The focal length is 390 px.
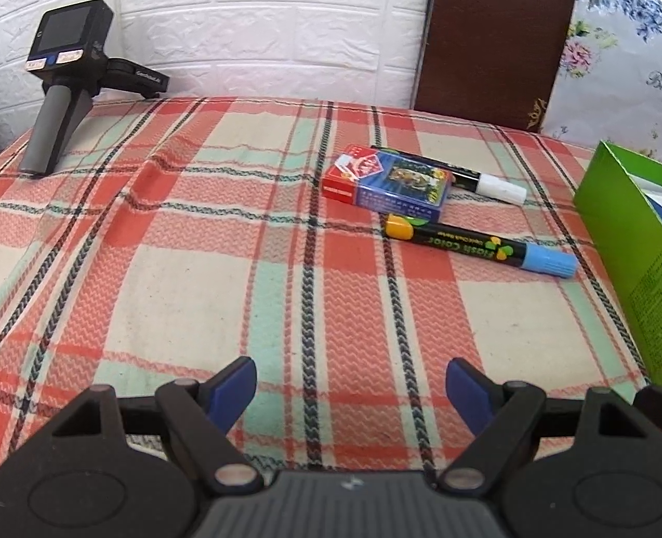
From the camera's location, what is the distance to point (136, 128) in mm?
341

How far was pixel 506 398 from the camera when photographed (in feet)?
0.302

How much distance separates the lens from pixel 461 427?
163mm

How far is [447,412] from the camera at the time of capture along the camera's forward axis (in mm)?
168

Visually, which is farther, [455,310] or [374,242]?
[374,242]

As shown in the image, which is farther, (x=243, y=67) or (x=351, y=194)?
(x=243, y=67)

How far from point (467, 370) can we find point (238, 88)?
1.408ft

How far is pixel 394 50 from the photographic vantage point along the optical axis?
15.49 inches

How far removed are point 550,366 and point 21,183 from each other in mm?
443

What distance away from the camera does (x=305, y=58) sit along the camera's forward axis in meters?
0.404

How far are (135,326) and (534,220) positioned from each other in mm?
287

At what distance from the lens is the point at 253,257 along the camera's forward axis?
0.227m

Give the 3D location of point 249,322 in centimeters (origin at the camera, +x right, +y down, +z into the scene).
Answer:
(-4.2, 2.7, 19.5)

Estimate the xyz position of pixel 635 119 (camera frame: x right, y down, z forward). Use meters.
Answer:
(0.426, -0.215, 0.392)

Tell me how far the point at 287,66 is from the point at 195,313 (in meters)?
0.338

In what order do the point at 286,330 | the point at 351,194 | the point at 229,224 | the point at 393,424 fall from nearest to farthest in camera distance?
1. the point at 393,424
2. the point at 286,330
3. the point at 229,224
4. the point at 351,194

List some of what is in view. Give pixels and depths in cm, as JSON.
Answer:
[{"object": "white cap", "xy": [483, 185], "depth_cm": 28.5}, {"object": "table", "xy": [162, 271], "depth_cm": 21.2}, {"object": "red-and-blue card pack", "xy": [384, 183], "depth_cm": 26.7}]

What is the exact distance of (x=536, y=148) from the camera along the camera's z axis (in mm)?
381
